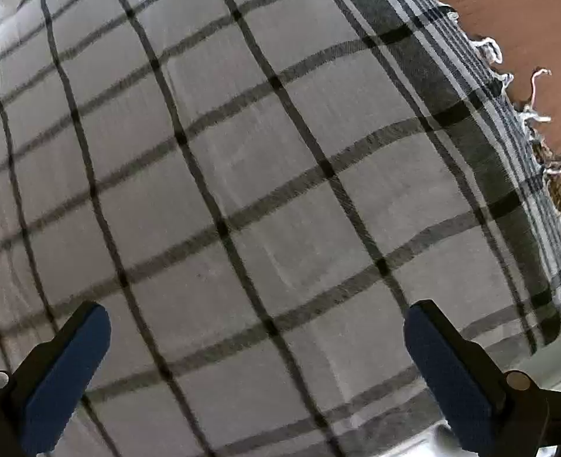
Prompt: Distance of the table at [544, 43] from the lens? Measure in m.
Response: about 0.177 meters

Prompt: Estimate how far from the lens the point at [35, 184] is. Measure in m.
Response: about 0.186 meters

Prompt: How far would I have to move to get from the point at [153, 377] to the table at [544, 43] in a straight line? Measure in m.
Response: about 0.323 meters

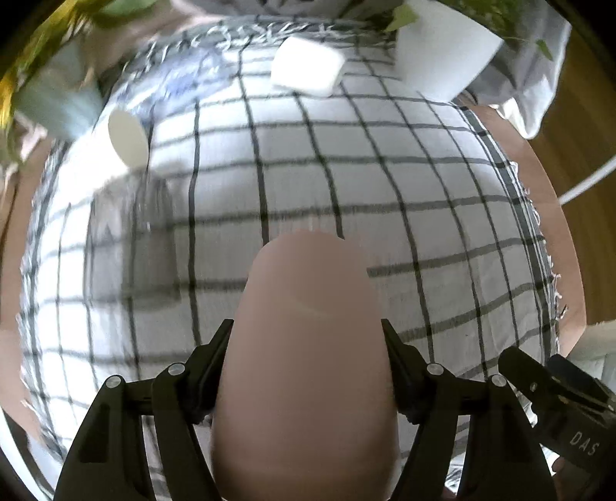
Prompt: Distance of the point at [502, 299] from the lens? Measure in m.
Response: about 0.175 meters

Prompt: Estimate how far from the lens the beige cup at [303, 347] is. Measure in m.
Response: about 0.075 meters

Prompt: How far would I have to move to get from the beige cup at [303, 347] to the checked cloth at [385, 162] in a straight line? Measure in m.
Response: about 0.194 meters

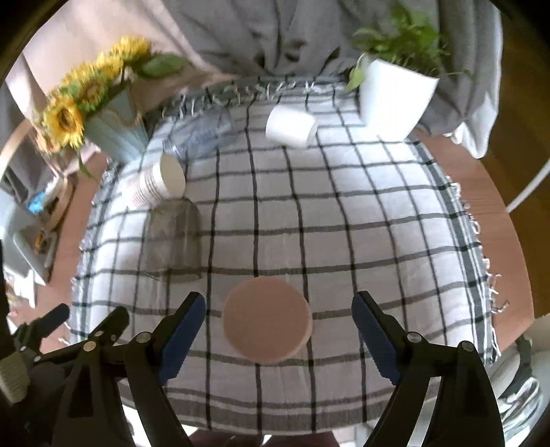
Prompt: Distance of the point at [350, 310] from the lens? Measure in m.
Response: about 0.220 meters

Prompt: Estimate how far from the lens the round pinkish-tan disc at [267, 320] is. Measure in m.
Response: about 0.125 meters

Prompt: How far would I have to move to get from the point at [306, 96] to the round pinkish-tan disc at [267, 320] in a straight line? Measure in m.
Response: about 0.465 meters

